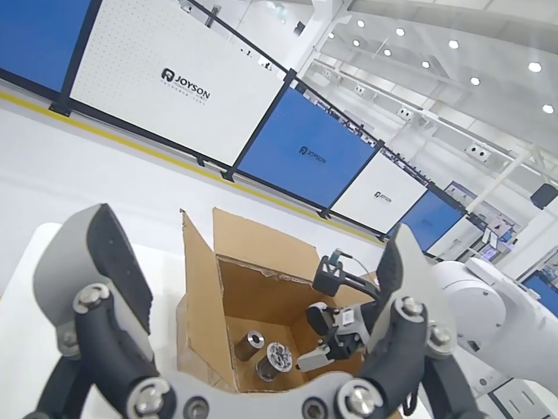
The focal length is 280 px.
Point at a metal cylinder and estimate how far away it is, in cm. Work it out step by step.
Pixel: (276, 360)
Edge pixels: (265, 380), (286, 346)
Apparent span = √((286 − 265)² + (380 − 346)²) = 40 px
Actual span ≈ 7.4 cm
Depth = focal length × actual span ÷ apparent span = 280 × 7.4 ÷ 40 = 51.8 cm
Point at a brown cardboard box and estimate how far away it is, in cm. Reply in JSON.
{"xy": [256, 280], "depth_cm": 56.3}
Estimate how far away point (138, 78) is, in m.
2.077
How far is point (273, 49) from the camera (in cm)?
658.6
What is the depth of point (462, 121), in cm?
606.1
